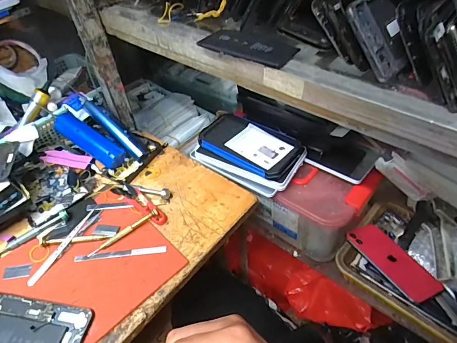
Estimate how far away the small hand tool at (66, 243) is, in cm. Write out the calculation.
Edge pixels: (94, 211), (27, 286)
True size parallel to the image plane ≈ 14.6 cm
Size in the image = √((94 - 27)² + (286 - 211)²) = 101 px
Focal length ≈ 330 px
Depth = focal length × true size / size in the image = 330 × 14.6 / 101 = 47.7 cm
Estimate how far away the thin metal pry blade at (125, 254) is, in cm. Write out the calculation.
Edge pixels: (74, 259), (167, 248)
True size parallel to the image plane ≈ 13.1 cm
Size in the image = √((167 - 74)² + (259 - 248)²) = 94 px
Depth = focal length × true size / size in the image = 330 × 13.1 / 94 = 46.0 cm
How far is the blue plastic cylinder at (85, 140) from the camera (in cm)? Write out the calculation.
Edge pixels: (56, 116), (122, 163)
True size parallel to the image plane ≈ 14.1 cm
Size in the image = √((122 - 56)² + (163 - 116)²) = 81 px
Depth = focal length × true size / size in the image = 330 × 14.1 / 81 = 57.4 cm
